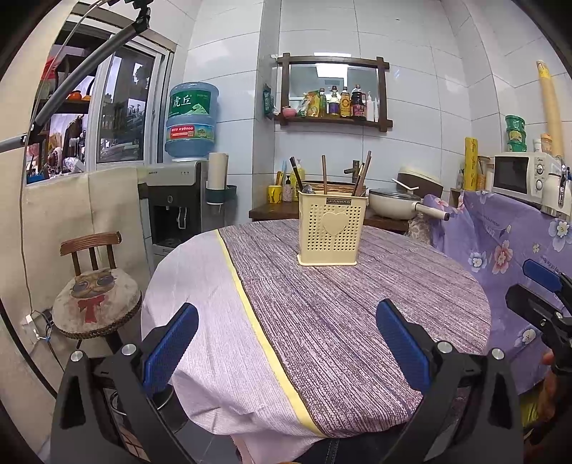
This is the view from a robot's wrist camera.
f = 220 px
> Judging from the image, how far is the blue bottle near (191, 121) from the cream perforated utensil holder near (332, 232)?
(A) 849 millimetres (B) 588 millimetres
A
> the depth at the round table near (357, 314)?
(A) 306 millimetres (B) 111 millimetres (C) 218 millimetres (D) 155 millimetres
A
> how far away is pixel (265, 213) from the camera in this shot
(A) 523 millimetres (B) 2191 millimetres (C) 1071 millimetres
C
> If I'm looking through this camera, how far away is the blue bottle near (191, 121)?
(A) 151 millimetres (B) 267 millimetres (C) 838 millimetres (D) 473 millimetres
C
